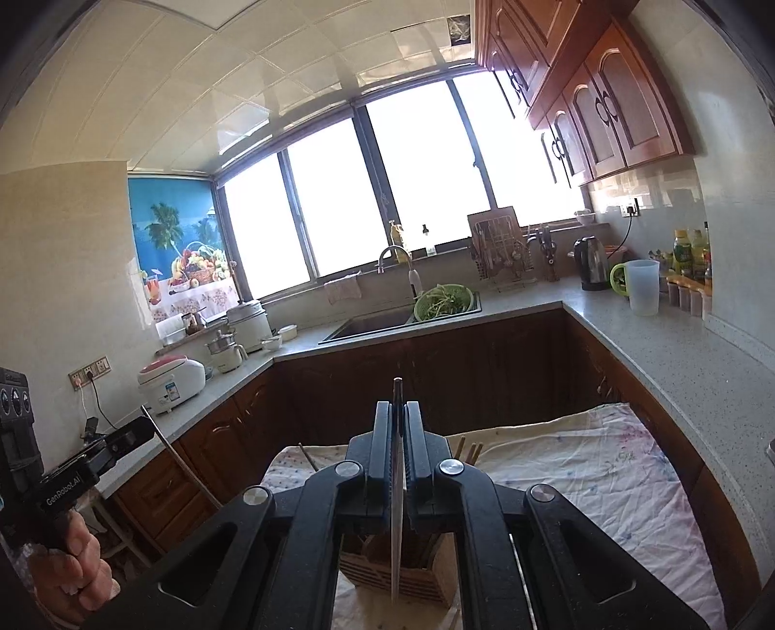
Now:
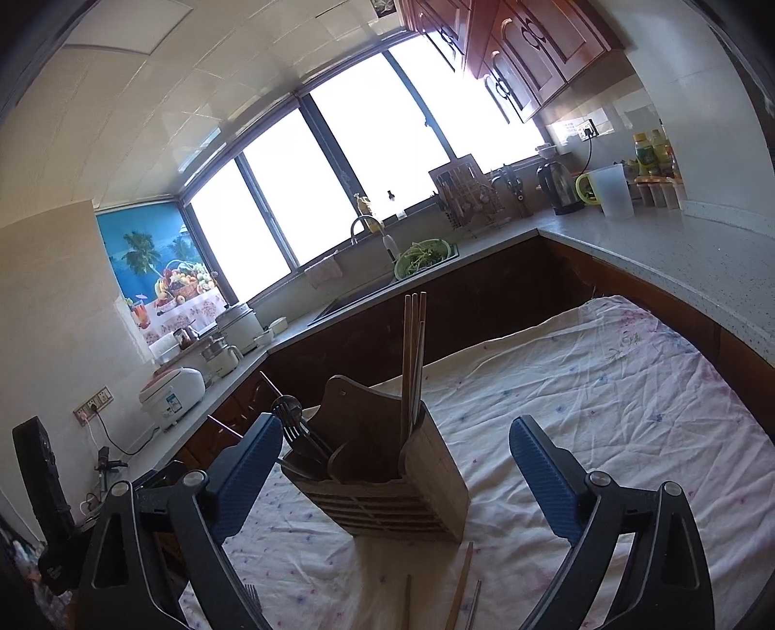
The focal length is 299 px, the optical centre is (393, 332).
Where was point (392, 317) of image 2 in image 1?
[405, 354]
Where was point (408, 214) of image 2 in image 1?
[438, 252]
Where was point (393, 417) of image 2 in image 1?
hidden
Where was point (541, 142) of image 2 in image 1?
[582, 207]
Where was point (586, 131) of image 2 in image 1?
[629, 209]
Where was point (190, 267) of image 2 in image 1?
[210, 252]
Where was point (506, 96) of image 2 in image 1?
[560, 157]
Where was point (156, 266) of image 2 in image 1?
[177, 244]
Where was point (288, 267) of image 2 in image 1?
[308, 275]
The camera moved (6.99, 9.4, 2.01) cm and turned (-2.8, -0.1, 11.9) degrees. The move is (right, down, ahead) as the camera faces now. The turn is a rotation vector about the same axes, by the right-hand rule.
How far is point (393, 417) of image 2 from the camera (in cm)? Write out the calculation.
In image 1: hidden, so can't triangulate
Estimated depth ≈ 26.3 cm
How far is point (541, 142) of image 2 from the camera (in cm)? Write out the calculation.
In image 1: (582, 207)
Lens distortion: too large to triangulate
Estimated depth ≈ 143.8 cm
